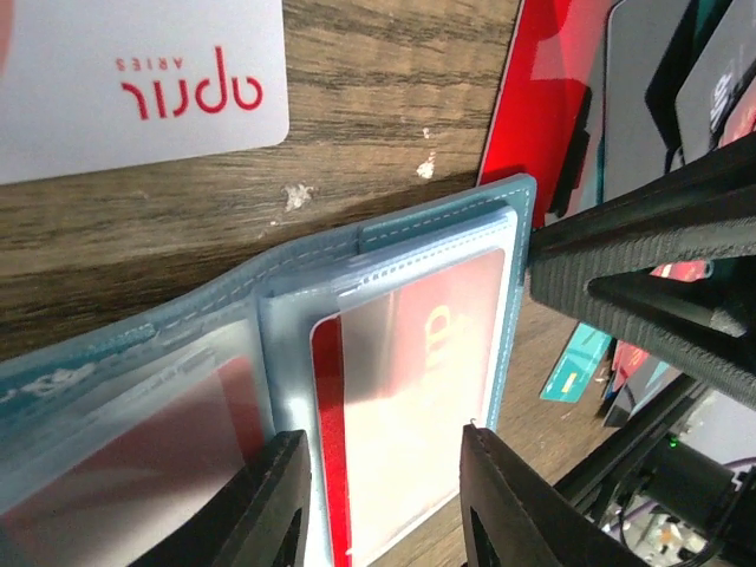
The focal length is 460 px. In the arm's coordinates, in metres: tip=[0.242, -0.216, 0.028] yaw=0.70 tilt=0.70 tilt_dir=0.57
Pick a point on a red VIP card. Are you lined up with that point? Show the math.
Red VIP card: pixel (124, 499)
Where the gripper would land if it went straight down: (356, 428)
Offset right in the picture: about -0.044 m
Offset up in the picture: about 0.011 m, after correcting for the viewing angle (in raw pixels, the point is below the landing spot)
Picture right, in the arm's axes = (cos(yaw), sin(yaw)) = (cos(0.70), sin(0.70)) = (0.765, 0.644)
Picture up, in the arm's axes = (-sin(yaw), cos(yaw)) = (-0.644, 0.765)
Move = offset right * picture right + offset up * picture up = -0.044 * (0.765, 0.644) + 0.011 * (-0.644, 0.765) = (-0.041, -0.020) m
New position = tip + move = (0.242, -0.216) + (-0.041, -0.020) = (0.201, -0.236) m
Length of the move = sqrt((-0.041)^2 + (-0.020)^2) = 0.046 m
Lined up (within 0.02 m)? 0.046 >= 0.02, so no
